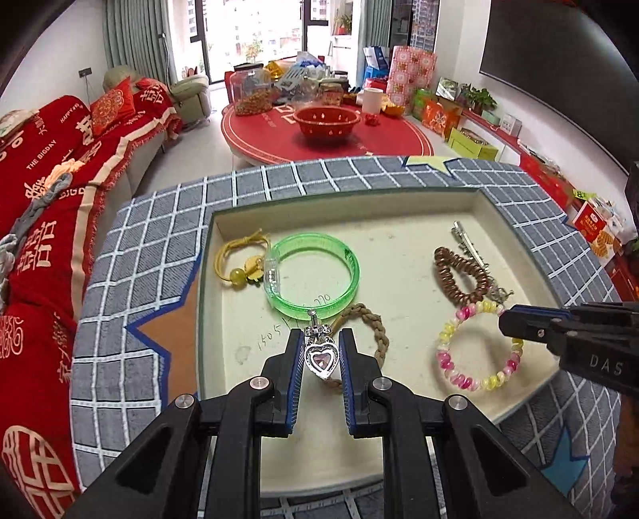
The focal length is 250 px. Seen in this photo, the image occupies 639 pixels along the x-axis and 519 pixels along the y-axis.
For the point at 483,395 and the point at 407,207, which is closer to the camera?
the point at 483,395

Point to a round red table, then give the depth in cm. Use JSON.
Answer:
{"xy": [286, 143], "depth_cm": 60.2}

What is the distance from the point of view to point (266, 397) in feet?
0.228

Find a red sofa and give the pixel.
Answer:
[40,266]

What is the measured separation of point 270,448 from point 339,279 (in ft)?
0.444

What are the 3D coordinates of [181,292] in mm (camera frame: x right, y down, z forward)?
(-122, 17, 189)

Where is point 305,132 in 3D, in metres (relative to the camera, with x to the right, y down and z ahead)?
(-0.045, -0.369, 0.573)

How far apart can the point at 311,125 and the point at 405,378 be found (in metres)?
0.588

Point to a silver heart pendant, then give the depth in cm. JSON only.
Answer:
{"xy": [320, 356], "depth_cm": 11.8}

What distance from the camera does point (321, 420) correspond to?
13.4 cm

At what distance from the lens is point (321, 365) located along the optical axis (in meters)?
0.116

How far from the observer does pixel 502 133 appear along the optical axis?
133.0 centimetres

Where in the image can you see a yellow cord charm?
(240, 264)

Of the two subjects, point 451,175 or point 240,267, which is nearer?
point 240,267

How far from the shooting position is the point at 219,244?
20.4 cm

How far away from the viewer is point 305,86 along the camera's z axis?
0.848 metres

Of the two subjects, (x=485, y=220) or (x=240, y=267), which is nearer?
(x=240, y=267)

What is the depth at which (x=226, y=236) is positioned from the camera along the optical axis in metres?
0.212

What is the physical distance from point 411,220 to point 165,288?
9.78 inches

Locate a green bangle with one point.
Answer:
(312, 276)

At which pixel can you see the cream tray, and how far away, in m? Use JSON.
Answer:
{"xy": [399, 200], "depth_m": 0.229}

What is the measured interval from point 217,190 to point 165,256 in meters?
0.112

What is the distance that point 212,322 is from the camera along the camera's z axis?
0.510 feet
